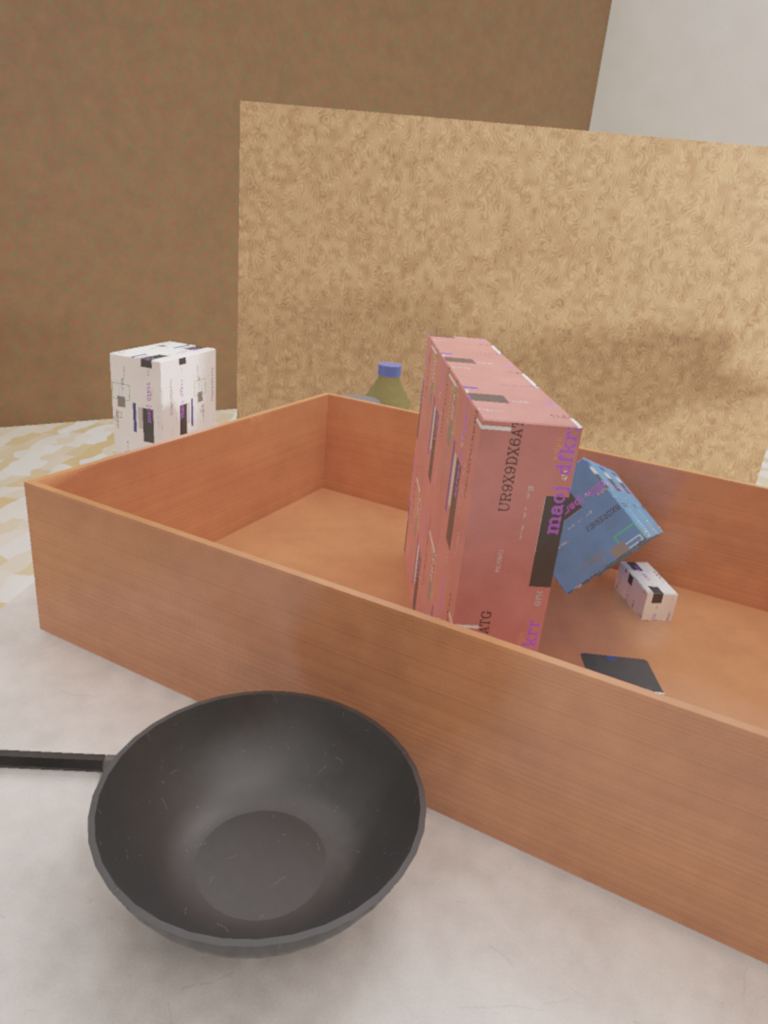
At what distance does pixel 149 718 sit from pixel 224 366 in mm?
3124

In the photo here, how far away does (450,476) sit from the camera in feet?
1.487

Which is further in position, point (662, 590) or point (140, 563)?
point (662, 590)

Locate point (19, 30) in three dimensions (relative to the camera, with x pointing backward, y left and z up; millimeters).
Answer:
(-2495, 1290, 1703)

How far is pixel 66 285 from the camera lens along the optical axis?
2874mm

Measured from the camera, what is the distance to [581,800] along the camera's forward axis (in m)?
0.358

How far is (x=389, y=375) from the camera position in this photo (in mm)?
880

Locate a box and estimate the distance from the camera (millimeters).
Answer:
(486, 492), 379 millimeters

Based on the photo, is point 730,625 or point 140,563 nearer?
point 140,563

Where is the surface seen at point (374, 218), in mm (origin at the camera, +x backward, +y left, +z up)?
(-1050, 14, 437)

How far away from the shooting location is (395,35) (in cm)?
332.1

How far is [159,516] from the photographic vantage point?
0.618m

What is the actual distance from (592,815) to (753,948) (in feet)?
0.302

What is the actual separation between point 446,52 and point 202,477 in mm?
3667

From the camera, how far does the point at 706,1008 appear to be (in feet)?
1.038

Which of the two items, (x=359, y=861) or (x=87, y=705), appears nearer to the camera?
(x=359, y=861)

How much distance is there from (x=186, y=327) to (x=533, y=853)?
125.31 inches

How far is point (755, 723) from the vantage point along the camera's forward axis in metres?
0.505
